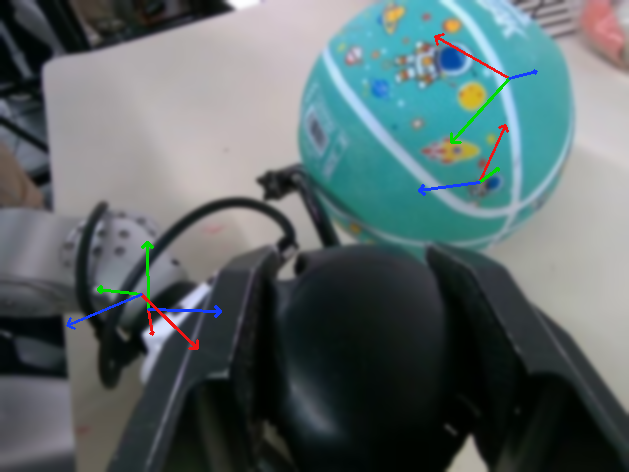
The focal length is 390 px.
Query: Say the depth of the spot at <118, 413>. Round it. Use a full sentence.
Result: The z-distance from the camera to the spot at <118, 413> is 9 in.
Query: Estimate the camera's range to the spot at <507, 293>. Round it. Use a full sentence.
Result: Seen from the camera, the spot at <507, 293> lies at a depth of 3 in.
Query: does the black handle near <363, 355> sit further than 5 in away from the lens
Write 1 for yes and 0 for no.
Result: 0
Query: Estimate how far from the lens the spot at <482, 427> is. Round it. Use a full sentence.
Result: The spot at <482, 427> sits 3 in from the camera.
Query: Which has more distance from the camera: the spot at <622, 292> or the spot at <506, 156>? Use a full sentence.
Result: When the spot at <506, 156> and the spot at <622, 292> are compared by camera distance, the farther is the spot at <622, 292>.
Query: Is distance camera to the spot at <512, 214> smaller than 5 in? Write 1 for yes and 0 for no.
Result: 0
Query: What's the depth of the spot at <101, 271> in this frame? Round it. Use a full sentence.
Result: From the look of it, the spot at <101, 271> is 8 in from the camera.
